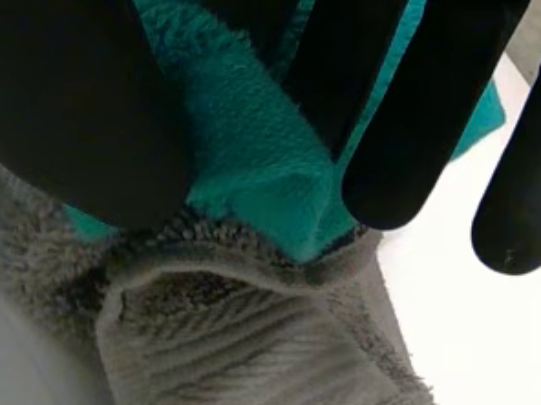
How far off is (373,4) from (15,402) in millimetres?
101

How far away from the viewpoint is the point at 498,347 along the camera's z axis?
291 millimetres

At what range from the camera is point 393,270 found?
0.271m

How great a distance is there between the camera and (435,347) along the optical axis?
259 millimetres

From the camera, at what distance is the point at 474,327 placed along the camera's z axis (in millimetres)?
288

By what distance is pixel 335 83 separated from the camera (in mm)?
136

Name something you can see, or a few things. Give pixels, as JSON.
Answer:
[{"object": "green towel", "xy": [243, 128]}]

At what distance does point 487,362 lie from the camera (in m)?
0.278

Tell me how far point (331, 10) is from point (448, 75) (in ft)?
0.082

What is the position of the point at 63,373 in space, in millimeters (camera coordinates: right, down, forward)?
(-43, 35, 147)

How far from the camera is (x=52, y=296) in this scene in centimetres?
15.1

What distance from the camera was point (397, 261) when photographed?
0.912 ft

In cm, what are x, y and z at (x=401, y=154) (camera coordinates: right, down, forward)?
(2.4, -0.9, 13.0)
